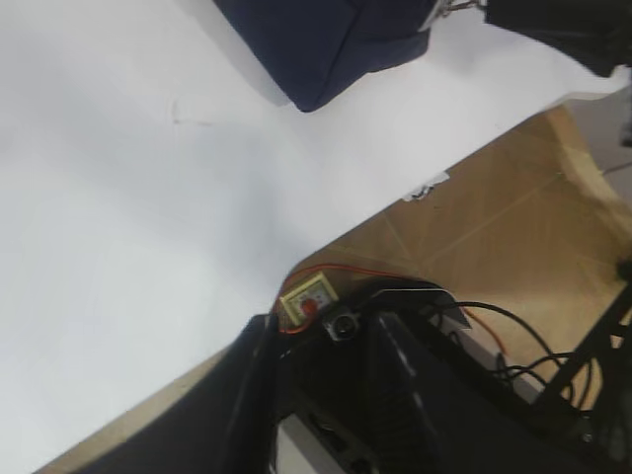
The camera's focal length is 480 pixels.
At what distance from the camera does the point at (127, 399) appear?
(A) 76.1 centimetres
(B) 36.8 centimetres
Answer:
B
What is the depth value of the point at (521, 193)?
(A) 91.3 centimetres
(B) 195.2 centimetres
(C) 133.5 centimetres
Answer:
C
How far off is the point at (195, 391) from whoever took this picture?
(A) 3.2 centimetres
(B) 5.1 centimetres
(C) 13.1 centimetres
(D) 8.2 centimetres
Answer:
D
